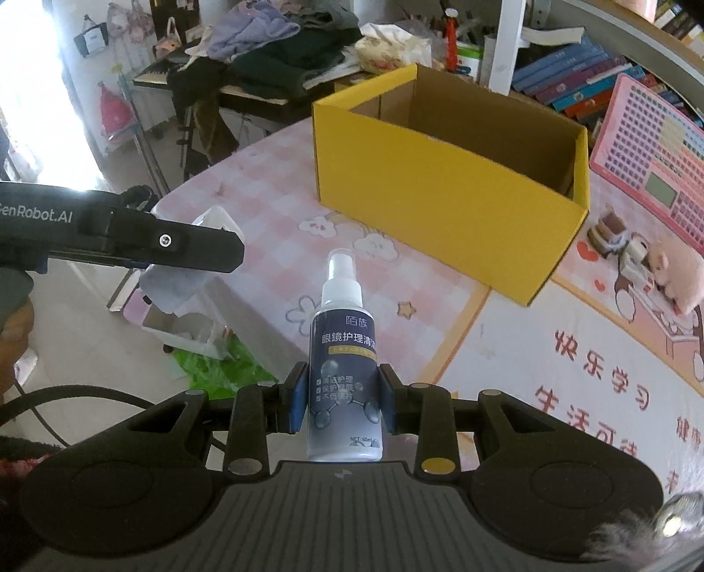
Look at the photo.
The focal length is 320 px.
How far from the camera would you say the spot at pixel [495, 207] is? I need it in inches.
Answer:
Approximately 8.8 inches.
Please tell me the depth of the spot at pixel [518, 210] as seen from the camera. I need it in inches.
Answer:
It's about 8.3 inches away.
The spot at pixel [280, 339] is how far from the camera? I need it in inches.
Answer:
About 10.3 inches from the camera.
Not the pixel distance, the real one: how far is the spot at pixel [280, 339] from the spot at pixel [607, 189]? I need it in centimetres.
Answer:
roughly 56.9 centimetres
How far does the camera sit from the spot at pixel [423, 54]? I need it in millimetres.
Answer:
That's 454 millimetres.
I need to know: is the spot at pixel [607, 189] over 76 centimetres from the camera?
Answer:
No
